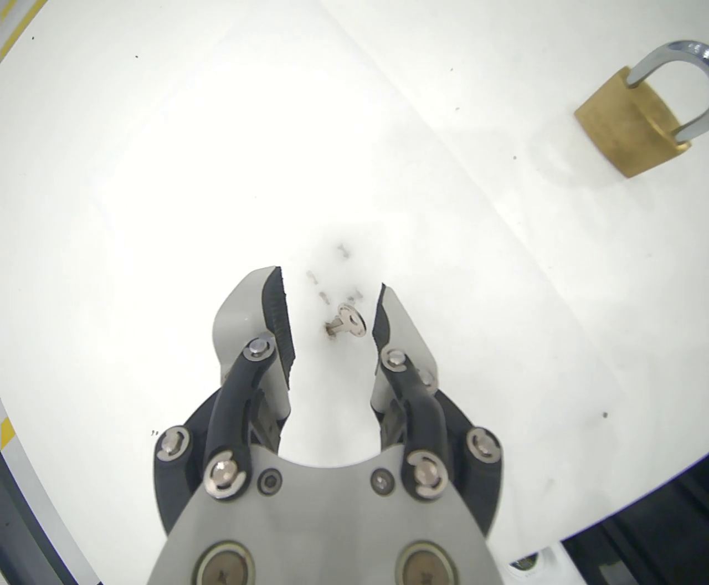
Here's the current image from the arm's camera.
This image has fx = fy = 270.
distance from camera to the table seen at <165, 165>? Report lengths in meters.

0.174 m.

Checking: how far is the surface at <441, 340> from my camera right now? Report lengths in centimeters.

14.4 cm.

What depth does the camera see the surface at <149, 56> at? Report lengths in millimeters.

177 mm.

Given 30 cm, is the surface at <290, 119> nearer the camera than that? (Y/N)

Y.

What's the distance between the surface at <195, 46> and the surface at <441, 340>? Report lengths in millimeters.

251 mm.

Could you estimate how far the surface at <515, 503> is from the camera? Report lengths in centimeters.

14.1 cm.

